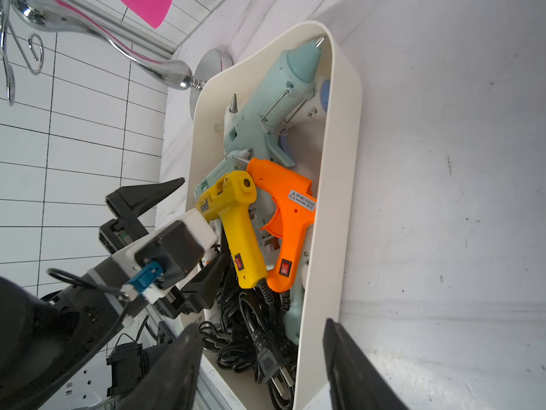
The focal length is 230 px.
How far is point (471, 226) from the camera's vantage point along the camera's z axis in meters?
0.181

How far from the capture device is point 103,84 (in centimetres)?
62.4

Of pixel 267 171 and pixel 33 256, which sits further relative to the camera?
pixel 33 256

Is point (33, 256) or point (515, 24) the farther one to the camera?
point (33, 256)

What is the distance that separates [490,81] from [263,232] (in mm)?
219

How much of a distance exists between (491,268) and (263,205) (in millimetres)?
189

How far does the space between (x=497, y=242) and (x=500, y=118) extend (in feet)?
0.274

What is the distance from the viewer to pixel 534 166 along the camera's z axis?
0.160 m

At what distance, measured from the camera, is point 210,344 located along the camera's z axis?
0.284 m

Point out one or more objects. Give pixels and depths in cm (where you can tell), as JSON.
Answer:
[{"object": "cream-white tray", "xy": [345, 142]}, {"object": "yellow hot melt glue gun", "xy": [239, 227], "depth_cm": 20.8}]

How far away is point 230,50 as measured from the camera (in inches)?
17.80

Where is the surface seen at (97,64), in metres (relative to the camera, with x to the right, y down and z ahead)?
(-0.486, -0.362, 0.612)

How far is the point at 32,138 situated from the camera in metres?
0.542

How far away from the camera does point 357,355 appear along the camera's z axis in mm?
75

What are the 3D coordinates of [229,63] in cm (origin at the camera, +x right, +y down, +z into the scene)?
(-8.2, -24.9, 43.0)

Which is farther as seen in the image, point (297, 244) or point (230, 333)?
point (230, 333)

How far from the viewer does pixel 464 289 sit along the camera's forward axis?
181 millimetres

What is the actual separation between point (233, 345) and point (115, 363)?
32.7cm
